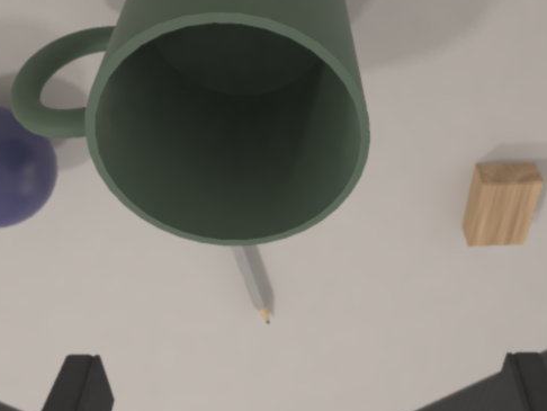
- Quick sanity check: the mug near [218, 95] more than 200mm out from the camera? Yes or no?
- Yes
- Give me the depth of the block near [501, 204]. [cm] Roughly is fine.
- Its depth is about 34cm.
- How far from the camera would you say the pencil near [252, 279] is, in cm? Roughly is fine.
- Depth: 38cm.
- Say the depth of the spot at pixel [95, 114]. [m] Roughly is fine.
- 0.20m.
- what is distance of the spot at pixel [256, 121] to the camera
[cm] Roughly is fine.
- About 29cm.
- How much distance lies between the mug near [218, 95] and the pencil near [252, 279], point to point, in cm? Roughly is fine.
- roughly 13cm
